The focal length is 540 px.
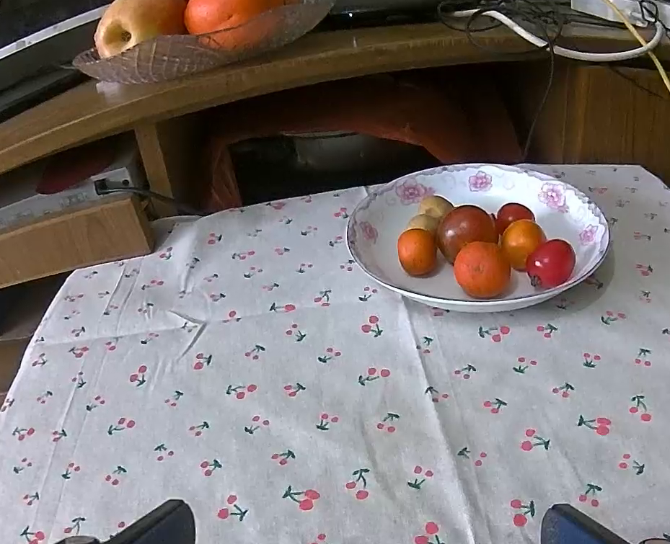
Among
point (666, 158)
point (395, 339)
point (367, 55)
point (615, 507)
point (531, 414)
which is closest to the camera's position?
point (615, 507)

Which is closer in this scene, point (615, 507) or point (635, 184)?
point (615, 507)

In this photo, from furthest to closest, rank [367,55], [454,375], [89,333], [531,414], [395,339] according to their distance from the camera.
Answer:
[367,55], [89,333], [395,339], [454,375], [531,414]

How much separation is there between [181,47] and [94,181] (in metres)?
0.17

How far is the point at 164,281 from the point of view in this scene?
0.43 meters

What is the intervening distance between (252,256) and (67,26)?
0.43 m

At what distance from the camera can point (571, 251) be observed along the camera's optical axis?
320 millimetres

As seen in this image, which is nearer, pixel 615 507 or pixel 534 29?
pixel 615 507

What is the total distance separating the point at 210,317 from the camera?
0.38 metres

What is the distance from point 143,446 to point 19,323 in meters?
0.50

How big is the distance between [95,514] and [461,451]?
7.92 inches

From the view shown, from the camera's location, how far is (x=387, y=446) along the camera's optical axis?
0.27m

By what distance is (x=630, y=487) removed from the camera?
21.5cm

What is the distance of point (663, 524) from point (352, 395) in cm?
18.2

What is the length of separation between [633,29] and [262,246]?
414mm

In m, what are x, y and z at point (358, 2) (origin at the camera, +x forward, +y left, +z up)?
(0.539, -0.021, 0.300)

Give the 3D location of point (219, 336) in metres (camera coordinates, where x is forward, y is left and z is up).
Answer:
(0.357, 0.078, -0.042)

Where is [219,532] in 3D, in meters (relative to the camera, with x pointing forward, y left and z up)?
(0.235, 0.058, -0.124)

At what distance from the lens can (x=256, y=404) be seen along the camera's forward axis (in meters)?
0.30

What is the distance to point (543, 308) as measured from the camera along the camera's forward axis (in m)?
0.33

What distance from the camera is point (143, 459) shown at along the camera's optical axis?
28.0 cm

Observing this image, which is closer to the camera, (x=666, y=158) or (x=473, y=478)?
(x=473, y=478)

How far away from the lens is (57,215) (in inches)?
17.77
